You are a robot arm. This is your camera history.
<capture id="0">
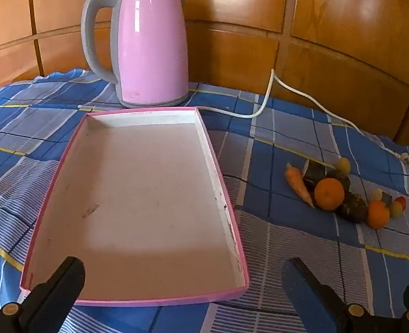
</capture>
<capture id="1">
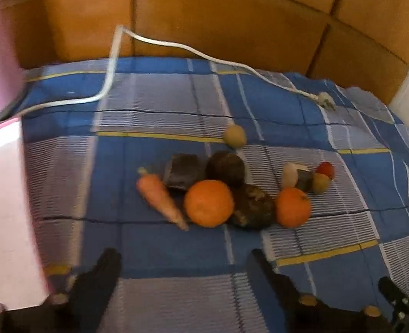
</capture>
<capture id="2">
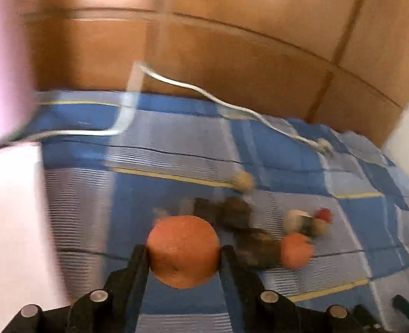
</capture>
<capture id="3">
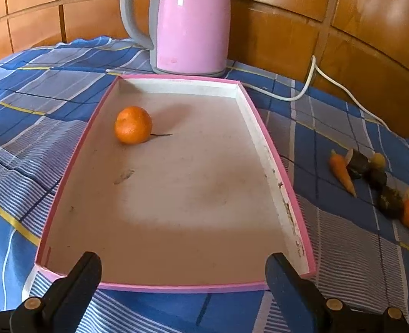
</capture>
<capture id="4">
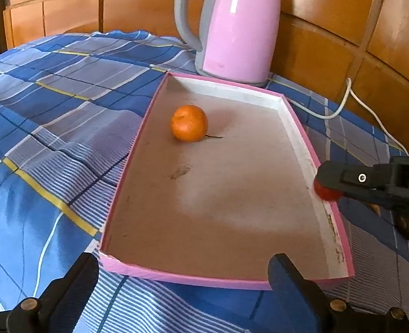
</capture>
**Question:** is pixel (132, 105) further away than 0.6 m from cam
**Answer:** Nope.

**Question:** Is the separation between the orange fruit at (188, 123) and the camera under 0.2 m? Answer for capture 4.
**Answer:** Nope.

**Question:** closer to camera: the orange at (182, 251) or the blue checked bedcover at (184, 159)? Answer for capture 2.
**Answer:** It looks like the orange is nearer.

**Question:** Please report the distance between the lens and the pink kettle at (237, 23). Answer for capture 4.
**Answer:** Maybe 0.336 m.

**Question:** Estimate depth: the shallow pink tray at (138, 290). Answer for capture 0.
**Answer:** Depth: 0.173 m.

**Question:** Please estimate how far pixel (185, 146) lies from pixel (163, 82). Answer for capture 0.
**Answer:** About 0.146 m, straight-line.

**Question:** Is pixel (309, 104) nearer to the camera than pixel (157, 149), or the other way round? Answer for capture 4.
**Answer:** Going with pixel (157, 149).

